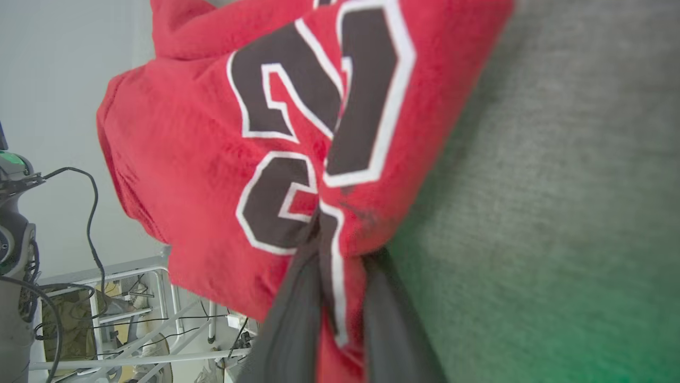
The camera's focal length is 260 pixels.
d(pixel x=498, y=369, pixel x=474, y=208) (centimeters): 4.6
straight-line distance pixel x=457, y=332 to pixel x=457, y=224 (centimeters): 3.4
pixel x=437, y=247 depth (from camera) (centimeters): 7.3
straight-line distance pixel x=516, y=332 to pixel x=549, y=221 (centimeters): 3.1
